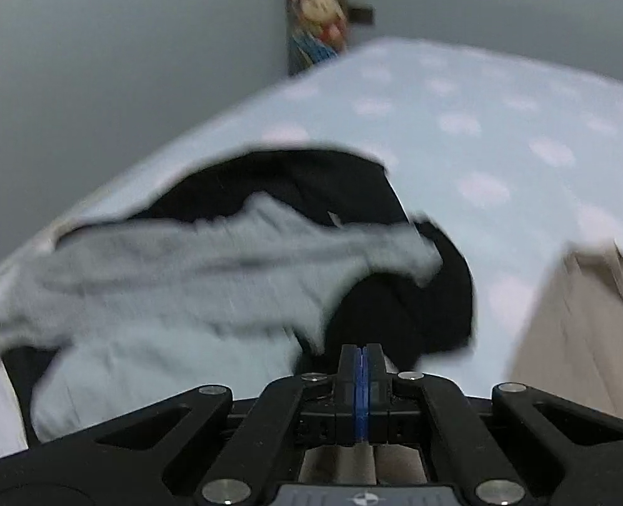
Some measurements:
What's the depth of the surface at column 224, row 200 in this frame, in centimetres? 47.5 centimetres from the camera.
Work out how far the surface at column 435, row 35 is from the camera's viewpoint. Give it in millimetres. It's roughly 1713 millimetres from the lens.
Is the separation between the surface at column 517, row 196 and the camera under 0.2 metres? nope
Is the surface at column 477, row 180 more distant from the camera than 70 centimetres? nope
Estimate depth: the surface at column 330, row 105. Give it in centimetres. Maybe 72.0 centimetres.
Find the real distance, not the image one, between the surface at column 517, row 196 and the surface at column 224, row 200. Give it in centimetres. It comes to 33.0 centimetres.
